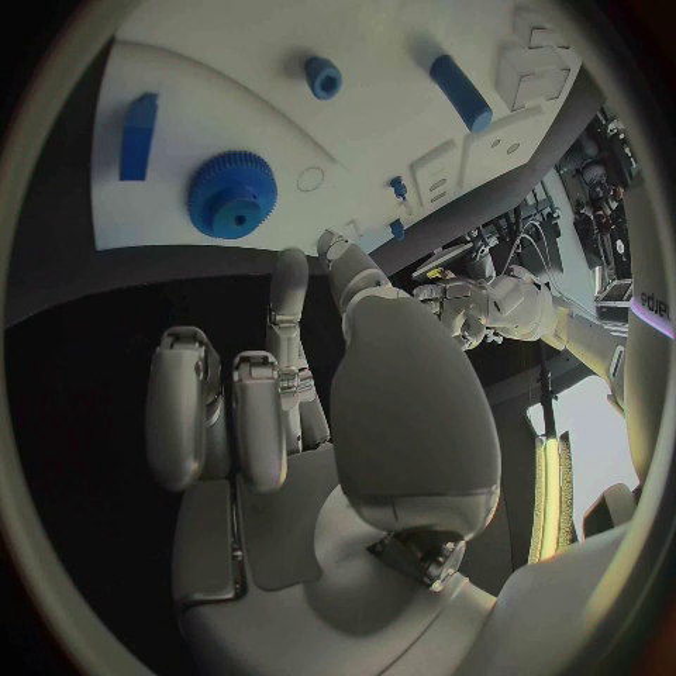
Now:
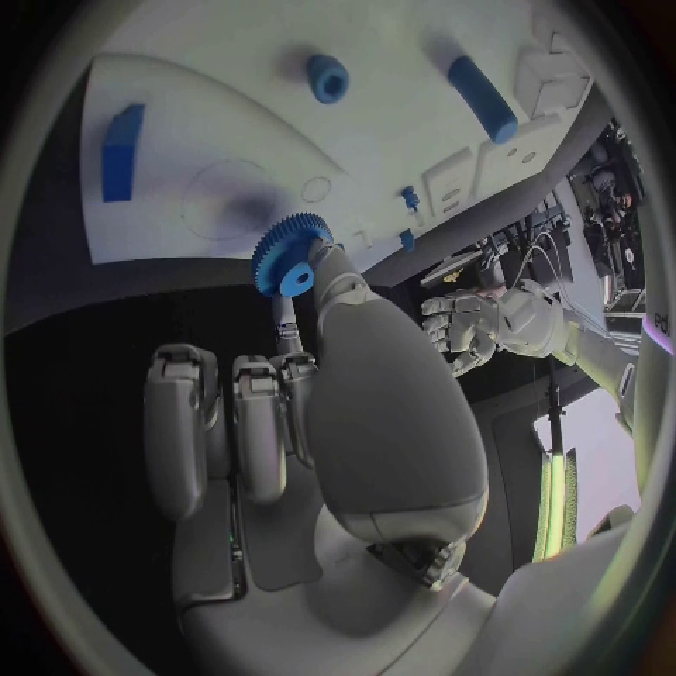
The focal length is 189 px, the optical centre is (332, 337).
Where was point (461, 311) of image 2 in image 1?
[452, 297]
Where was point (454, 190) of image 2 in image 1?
[440, 181]
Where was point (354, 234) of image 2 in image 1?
[346, 223]
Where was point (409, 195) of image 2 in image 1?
[397, 184]
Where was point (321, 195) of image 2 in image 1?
[315, 184]
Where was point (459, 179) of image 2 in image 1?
[445, 170]
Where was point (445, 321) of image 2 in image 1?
[437, 307]
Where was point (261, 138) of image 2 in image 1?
[263, 131]
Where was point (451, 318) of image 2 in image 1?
[442, 305]
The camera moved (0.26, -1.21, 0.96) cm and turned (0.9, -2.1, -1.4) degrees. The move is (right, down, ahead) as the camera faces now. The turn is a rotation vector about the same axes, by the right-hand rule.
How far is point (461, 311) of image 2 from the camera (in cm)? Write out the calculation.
In image 1: (452, 297)
Lens distortion: too large to triangulate
Estimated depth ~ 27.0 cm
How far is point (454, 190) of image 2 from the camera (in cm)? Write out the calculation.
In image 1: (440, 181)
Lens distortion: too large to triangulate
Estimated depth ~ 17.1 cm
